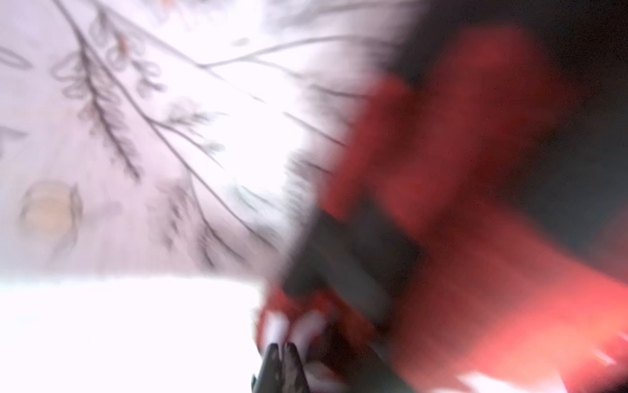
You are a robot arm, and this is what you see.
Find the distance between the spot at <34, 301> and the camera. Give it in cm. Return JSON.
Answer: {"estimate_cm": 6}
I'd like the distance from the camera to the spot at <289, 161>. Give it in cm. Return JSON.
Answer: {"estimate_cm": 7}
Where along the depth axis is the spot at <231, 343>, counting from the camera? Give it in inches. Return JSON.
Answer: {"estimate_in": 5}
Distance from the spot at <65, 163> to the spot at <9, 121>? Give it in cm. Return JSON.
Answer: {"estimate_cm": 1}
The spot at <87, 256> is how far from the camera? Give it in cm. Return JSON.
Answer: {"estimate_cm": 6}
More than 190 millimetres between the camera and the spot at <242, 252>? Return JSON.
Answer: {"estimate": false}
